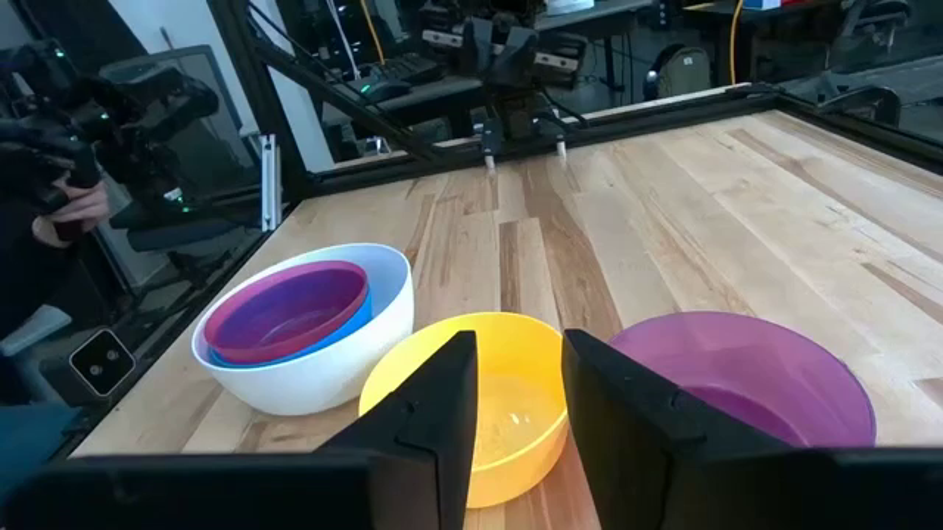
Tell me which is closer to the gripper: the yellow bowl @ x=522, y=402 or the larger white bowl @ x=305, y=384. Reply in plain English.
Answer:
Looking at the yellow bowl @ x=522, y=402 and the larger white bowl @ x=305, y=384, the one closer to the robot's fingers is the yellow bowl.
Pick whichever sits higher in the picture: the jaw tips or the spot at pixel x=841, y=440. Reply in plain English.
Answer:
In the picture, the jaw tips appear higher than the spot at pixel x=841, y=440.
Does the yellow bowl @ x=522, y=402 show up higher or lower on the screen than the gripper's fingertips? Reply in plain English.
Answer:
The yellow bowl @ x=522, y=402 is lower in the photo.
